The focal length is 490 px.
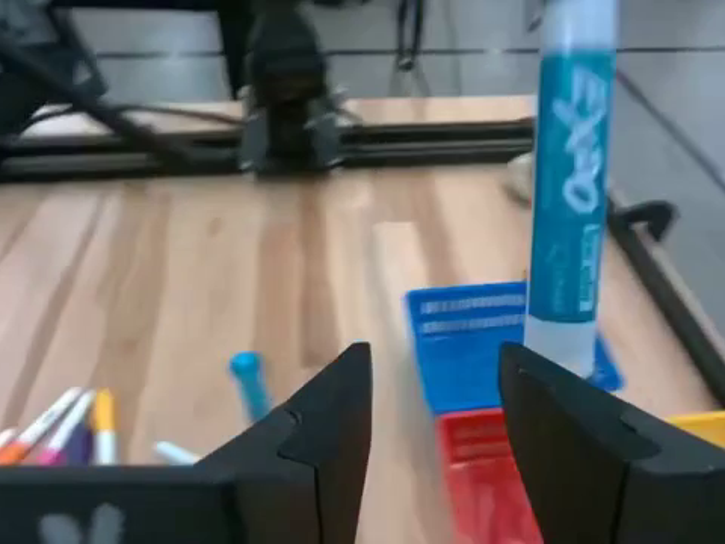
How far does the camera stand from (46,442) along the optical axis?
38.6 centimetres

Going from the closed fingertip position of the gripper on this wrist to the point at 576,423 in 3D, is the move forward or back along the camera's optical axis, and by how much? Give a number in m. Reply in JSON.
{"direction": "back", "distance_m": 0.040}

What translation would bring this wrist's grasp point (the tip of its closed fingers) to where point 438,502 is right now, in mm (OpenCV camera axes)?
(40, 151, 248)

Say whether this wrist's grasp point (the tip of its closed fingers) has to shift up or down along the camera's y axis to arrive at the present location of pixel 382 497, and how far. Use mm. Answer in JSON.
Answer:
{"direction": "down", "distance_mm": 148}

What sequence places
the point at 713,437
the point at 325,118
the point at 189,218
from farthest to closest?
1. the point at 325,118
2. the point at 189,218
3. the point at 713,437

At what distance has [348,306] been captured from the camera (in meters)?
0.481

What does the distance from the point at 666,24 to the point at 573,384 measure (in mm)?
4083

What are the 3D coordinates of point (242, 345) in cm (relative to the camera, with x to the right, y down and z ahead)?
(-10.8, 6.6, 45.0)

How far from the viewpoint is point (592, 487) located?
65mm

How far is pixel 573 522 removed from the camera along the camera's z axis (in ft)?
0.233

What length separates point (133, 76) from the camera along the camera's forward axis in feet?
8.299

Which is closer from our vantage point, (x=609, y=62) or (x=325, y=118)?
(x=609, y=62)

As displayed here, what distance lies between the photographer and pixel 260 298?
1.600 ft

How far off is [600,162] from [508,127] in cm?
60.5

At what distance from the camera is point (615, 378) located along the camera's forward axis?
361mm

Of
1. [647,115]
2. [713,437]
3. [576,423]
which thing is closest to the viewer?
[576,423]

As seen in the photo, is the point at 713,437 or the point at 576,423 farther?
the point at 713,437

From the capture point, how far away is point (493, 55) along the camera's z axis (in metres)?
2.836

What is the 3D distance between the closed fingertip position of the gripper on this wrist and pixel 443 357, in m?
0.339

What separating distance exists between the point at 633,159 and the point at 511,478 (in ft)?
7.235

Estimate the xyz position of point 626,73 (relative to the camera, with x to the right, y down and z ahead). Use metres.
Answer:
(1.517, -1.145, 2.725)

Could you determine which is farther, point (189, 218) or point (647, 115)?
point (647, 115)

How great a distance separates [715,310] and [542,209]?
1.834 meters

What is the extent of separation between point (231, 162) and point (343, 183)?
14.0cm

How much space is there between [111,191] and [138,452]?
13.50 inches

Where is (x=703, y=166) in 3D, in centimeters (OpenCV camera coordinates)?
(153.7, -47.5, 211.5)

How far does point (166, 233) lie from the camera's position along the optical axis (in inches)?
21.61
